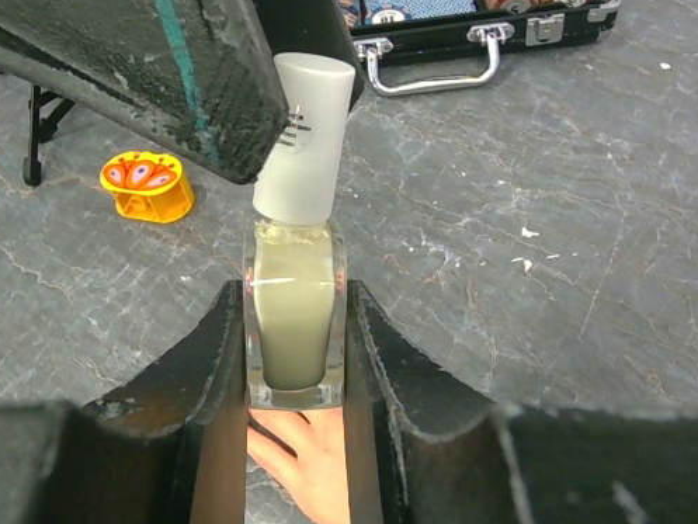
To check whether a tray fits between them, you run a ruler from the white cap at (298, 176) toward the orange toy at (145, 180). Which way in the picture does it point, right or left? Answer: left
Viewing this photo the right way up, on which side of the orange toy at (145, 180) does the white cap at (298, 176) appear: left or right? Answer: right
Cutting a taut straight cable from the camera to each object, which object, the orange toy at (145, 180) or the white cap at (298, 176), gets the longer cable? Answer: the orange toy
